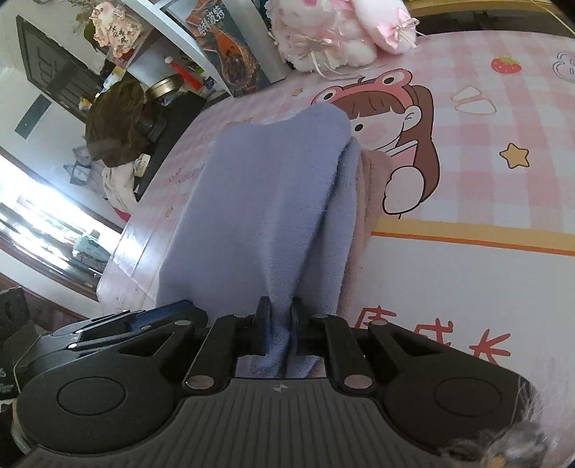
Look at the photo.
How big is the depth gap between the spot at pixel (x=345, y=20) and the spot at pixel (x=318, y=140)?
8.4 centimeters
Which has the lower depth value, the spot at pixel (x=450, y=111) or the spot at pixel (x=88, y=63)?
the spot at pixel (x=450, y=111)
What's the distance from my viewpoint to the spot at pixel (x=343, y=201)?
14.7 centimeters
